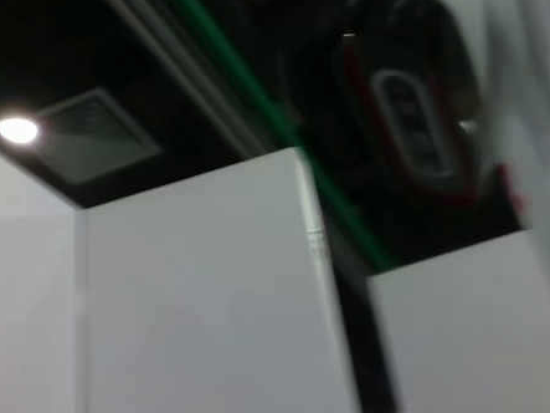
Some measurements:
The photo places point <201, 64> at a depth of 2.82 metres.
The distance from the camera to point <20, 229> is 1.10 metres.
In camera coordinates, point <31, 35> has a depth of 2.80 metres.
